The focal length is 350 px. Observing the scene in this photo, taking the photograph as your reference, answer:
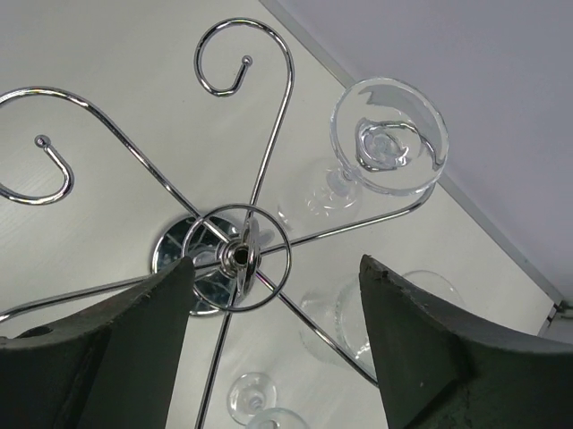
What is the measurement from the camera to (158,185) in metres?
0.48

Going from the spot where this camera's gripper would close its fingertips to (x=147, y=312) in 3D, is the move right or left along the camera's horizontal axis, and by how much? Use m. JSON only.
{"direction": "left", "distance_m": 0.035}

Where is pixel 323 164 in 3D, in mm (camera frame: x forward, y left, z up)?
(552, -58, 83)

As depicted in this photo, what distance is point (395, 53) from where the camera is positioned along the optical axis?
0.51 meters

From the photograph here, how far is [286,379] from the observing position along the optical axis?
493 mm

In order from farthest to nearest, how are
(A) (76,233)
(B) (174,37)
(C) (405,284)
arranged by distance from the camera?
(B) (174,37) > (A) (76,233) > (C) (405,284)

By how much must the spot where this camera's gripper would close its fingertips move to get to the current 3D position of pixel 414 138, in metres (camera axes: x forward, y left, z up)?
(0.050, -0.077, 0.065)

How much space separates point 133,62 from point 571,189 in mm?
642

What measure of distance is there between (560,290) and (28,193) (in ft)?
2.92

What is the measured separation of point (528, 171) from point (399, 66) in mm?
244

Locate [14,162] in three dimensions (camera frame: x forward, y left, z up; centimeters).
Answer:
(43.8, 34.4, 7.0)

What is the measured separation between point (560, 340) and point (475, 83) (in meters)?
0.53

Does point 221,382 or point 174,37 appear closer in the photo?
point 221,382

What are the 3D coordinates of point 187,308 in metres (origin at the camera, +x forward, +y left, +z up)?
(0.138, 0.039, -0.036)

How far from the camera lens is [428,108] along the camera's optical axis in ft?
0.65

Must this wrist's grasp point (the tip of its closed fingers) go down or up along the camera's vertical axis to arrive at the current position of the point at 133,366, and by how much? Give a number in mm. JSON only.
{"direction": "down", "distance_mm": 18}

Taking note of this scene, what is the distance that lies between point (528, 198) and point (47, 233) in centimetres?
69.4

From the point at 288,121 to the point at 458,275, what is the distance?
0.39m

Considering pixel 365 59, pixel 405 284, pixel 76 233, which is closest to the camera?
pixel 405 284

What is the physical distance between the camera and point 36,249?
0.43m

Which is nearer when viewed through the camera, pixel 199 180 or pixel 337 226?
pixel 199 180

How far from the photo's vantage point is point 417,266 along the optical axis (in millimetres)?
574

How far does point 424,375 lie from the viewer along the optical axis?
3.21 inches

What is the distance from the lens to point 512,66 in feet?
1.36

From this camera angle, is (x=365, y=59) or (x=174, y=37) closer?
(x=174, y=37)

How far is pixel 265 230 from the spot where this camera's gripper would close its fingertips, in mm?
364

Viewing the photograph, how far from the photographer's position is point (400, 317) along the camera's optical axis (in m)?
0.10
